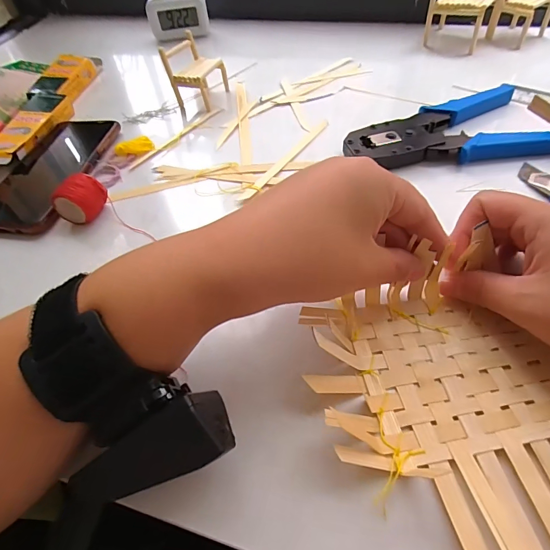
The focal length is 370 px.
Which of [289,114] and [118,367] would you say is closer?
[118,367]

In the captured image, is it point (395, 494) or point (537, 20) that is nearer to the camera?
point (395, 494)

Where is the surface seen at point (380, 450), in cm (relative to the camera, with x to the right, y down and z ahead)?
(5.3, 8.9, 18.7)

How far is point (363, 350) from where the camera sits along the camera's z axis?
225mm

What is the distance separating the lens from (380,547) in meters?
0.167

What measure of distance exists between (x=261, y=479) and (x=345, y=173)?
160 millimetres

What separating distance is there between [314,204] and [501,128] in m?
0.274

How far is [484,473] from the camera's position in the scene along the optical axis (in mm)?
176

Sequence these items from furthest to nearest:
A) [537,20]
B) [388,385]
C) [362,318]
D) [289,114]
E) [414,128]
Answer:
[537,20], [289,114], [414,128], [362,318], [388,385]

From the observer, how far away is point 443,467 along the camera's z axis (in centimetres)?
18.1

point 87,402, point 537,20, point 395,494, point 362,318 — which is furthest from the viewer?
point 537,20

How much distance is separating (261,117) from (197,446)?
34.4 centimetres

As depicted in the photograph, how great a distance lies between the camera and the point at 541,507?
16.6 cm

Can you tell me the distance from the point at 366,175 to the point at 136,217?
0.212 meters

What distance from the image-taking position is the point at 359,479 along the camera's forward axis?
0.186 metres

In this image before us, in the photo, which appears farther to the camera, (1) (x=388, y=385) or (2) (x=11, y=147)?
(2) (x=11, y=147)

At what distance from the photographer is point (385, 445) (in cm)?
18.8

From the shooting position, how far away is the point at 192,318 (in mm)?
162

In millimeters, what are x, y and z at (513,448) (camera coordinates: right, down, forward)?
(118, 86, 183)

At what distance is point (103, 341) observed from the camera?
14.8 centimetres

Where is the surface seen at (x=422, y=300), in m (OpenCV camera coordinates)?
(0.096, 0.017, 0.241)

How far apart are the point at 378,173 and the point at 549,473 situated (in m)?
0.165

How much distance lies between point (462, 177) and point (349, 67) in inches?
9.14
